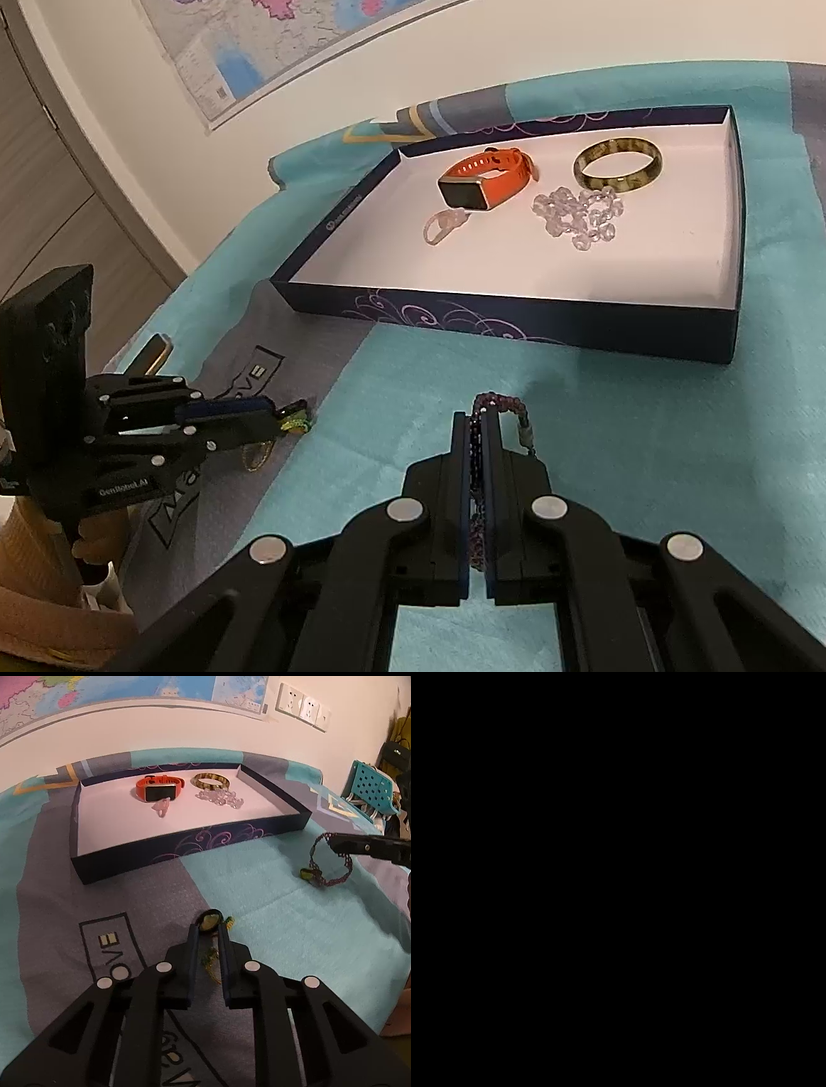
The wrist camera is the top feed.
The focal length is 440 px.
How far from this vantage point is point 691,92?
246 millimetres

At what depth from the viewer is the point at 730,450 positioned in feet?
0.391

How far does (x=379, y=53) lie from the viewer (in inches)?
16.05

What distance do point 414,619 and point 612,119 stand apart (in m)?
0.317

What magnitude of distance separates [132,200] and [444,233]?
1.395m

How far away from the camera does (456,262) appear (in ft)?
0.881

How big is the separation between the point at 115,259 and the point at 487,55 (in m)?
1.372

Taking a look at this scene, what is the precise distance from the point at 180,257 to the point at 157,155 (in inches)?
18.99

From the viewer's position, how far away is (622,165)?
253mm

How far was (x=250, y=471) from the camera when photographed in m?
0.233

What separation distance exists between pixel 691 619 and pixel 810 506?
9.8 centimetres

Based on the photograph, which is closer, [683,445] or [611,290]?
[683,445]

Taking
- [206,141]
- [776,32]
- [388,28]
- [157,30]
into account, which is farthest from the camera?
[206,141]

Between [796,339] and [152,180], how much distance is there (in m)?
1.433

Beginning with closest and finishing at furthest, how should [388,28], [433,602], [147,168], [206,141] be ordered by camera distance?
[433,602] → [388,28] → [206,141] → [147,168]

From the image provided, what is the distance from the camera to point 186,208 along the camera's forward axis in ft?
3.590

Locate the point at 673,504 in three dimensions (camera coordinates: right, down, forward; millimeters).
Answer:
(85, 58, 120)

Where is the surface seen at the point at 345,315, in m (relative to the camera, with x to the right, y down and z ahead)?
(-0.045, -0.014, 0.285)

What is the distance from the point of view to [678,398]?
143 mm

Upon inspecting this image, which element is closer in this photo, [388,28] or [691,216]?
[691,216]

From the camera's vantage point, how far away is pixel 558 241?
23.4 cm

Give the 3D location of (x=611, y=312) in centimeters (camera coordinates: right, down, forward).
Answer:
(7.5, -0.9, 15.3)

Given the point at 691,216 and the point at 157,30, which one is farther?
the point at 157,30
